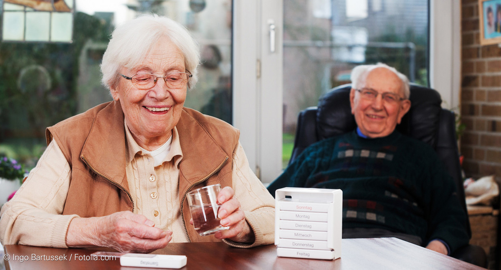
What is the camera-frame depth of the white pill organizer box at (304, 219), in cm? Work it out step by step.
Edge pixels: (308, 188), (308, 258)
Actual span across the line of sight ≈ 16.6 cm
Span in the image = 258 - 188 = 70 px
Focal length ≈ 490 px
Depth = focal length * actual span / span in the image = 490 * 16.6 / 70 = 116.2 cm
